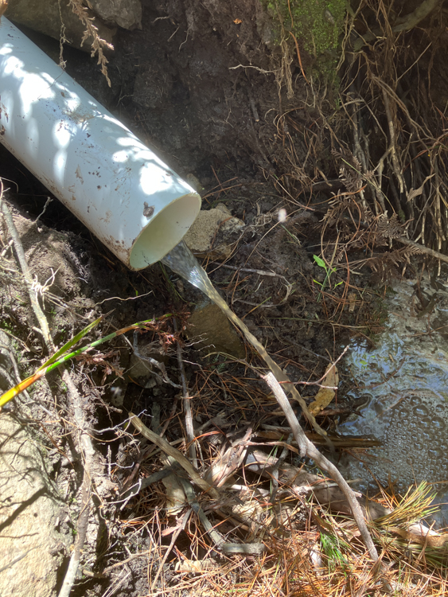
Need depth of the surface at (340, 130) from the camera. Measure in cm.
58.2cm

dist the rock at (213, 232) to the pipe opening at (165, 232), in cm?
8.9cm

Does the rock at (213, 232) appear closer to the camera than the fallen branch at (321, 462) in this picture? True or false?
false

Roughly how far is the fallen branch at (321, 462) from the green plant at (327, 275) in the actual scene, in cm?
23.8cm

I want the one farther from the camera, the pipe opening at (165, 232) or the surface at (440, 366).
the surface at (440, 366)

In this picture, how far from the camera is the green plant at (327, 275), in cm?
59.5cm

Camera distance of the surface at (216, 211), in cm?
59.9cm

